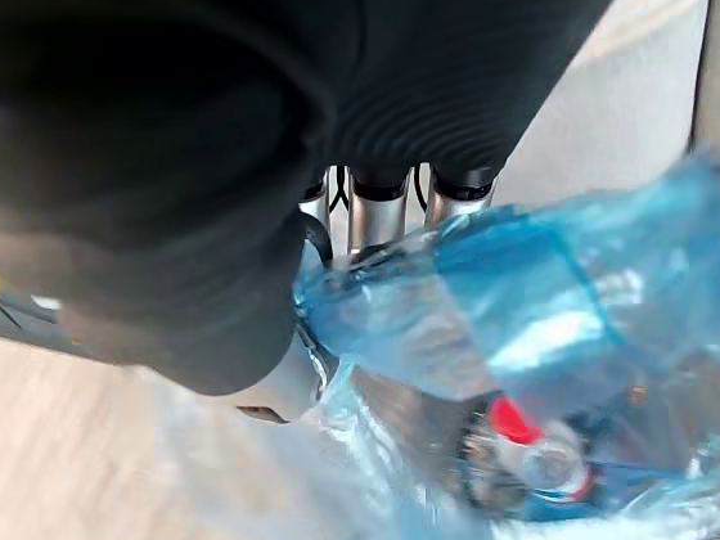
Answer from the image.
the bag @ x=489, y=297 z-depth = 12.1 centimeters
